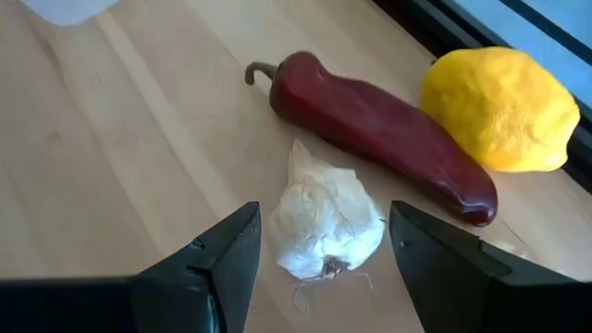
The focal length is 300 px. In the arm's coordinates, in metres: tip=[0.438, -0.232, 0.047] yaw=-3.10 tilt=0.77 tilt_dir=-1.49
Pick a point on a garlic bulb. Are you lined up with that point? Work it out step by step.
Garlic bulb: pixel (326, 222)
Where the gripper would land if it went straight down: (323, 217)
Gap right in the picture ≈ 0.000 m
Gap up in the picture ≈ -0.002 m
Picture right, in the arm's axes = (cos(yaw), sin(yaw)) = (cos(-3.10), sin(-3.10)) = (-0.999, -0.042)
Picture up, in the arm's axes = (-sin(yaw), cos(yaw)) = (0.042, -0.999)
Move = gap right · picture right + gap up · picture up = 0.000 · (-0.999, -0.042) + (-0.002) · (0.042, -0.999) = (0.000, 0.002) m
New position = tip + move = (0.438, -0.232) + (0.000, 0.002) = (0.438, -0.230) m
Length of the move = √(0.000² + 0.002²) = 0.002 m
Lined up (within 0.02 m)? 0.002 < 0.02, so yes
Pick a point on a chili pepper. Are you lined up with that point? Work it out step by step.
Chili pepper: pixel (379, 129)
Where the gripper would land if it went straight down: (323, 217)
Gap right in the picture ≈ 0.026 m
Gap up in the picture ≈ 0.041 m
Picture right, in the arm's axes = (cos(yaw), sin(yaw)) = (cos(-3.10), sin(-3.10)) = (-0.999, -0.042)
Picture up, in the arm's axes = (-sin(yaw), cos(yaw)) = (0.042, -0.999)
Move = gap right · picture right + gap up · picture up = 0.026 · (-0.999, -0.042) + 0.041 · (0.042, -0.999) = (-0.024, -0.042) m
New position = tip + move = (0.438, -0.232) + (-0.024, -0.042) = (0.414, -0.274) m
Length of the move = √((-0.024)² + (-0.042)²) = 0.048 m
Lined up (within 0.02 m)? 0.048 ≥ 0.02, so no
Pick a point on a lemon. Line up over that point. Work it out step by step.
Lemon: pixel (500, 109)
Where the gripper would land if it went straight down: (323, 217)
Gap right in the picture ≈ 0.074 m
Gap up in the picture ≈ 0.044 m
Picture right, in the arm's axes = (cos(yaw), sin(yaw)) = (cos(-3.10), sin(-3.10)) = (-0.999, -0.042)
Picture up, in the arm's axes = (-sin(yaw), cos(yaw)) = (0.042, -0.999)
Move = gap right · picture right + gap up · picture up = 0.074 · (-0.999, -0.042) + 0.044 · (0.042, -0.999) = (-0.072, -0.047) m
New position = tip + move = (0.438, -0.232) + (-0.072, -0.047) = (0.366, -0.279) m
Length of the move = √((-0.072)² + (-0.047)²) = 0.086 m
Lined up already (within 0.02 m)? 0.086 ≥ 0.02, so no
